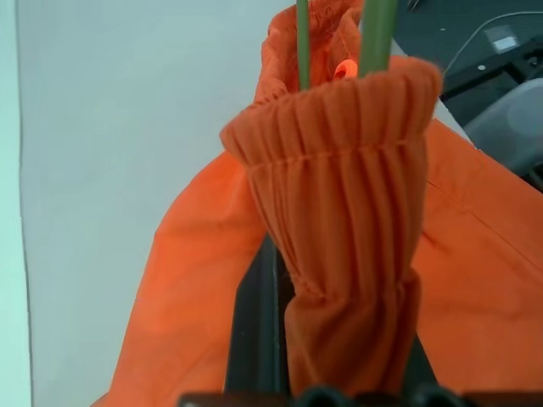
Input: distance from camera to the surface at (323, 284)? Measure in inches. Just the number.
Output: 2.8
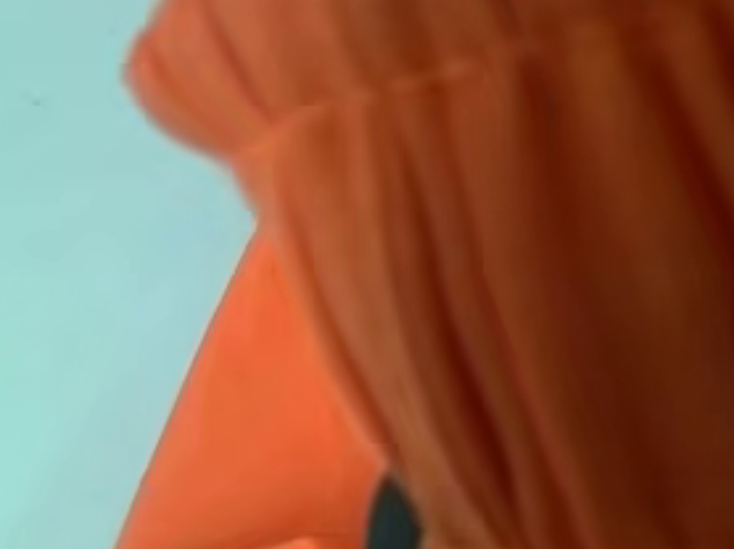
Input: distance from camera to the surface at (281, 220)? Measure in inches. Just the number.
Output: 3.3
